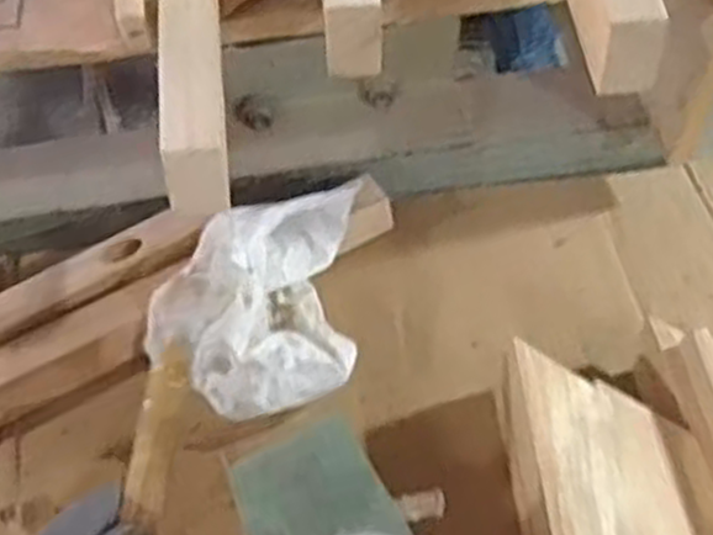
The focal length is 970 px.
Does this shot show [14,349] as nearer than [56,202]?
Yes

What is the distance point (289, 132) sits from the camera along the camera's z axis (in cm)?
80.3

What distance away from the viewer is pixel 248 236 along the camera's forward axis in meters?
0.703

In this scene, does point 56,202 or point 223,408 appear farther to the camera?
point 56,202

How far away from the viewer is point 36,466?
69.9 cm

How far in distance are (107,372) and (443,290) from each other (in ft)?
0.878

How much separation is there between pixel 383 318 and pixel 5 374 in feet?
0.935

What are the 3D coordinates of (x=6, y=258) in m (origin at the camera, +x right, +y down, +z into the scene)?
(-0.288, -0.008, 0.783)

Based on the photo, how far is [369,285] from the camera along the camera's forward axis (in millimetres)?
780

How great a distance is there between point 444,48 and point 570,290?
0.740 ft

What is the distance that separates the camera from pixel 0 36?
559 mm

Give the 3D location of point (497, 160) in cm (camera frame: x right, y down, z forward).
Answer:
(11.6, -8.9, 81.0)

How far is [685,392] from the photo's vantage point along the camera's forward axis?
670 mm

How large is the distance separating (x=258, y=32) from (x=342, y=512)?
0.990 feet

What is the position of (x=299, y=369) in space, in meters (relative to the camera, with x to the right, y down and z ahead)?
(-0.040, 0.069, 0.670)

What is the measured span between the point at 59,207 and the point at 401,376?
31.0 centimetres

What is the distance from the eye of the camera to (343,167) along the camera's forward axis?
801mm

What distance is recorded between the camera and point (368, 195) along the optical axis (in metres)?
0.765

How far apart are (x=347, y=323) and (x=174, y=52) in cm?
32.2

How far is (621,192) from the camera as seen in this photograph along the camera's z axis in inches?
32.59
